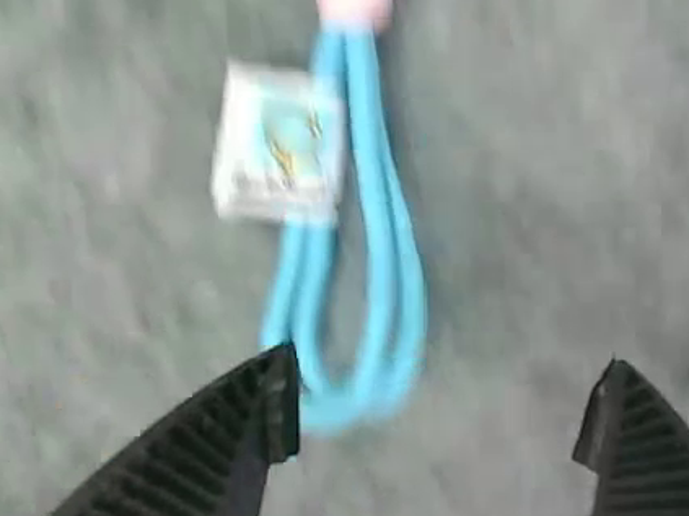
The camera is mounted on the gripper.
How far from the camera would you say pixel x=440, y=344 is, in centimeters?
About 18.7 cm from the camera.

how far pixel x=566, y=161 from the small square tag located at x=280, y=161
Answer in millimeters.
About 69 mm, straight-line.

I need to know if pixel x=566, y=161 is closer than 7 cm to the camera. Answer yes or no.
No

